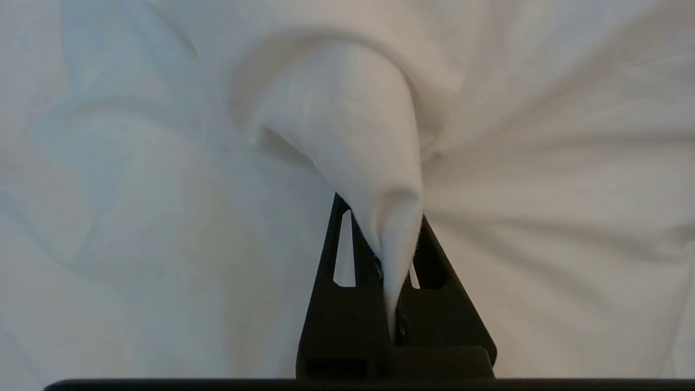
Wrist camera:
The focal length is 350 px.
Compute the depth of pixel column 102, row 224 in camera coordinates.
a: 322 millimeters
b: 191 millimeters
b: 191 millimeters
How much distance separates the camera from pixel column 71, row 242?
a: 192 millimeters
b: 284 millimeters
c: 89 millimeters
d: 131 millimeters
a: 192 millimeters
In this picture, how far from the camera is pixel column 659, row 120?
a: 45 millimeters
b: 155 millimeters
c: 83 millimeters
b: 155 millimeters
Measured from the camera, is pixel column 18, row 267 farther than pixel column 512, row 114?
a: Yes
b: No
a: Yes
